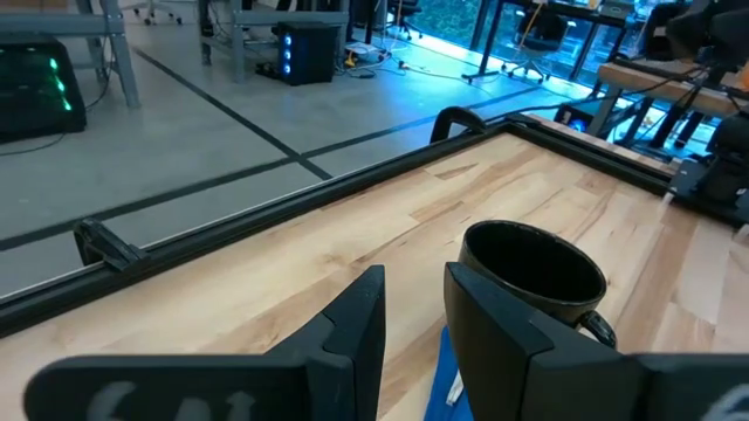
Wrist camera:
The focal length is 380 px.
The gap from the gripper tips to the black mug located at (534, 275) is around 0.28 metres.
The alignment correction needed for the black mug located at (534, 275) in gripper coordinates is 0.13 metres to the right and 0.12 metres down.
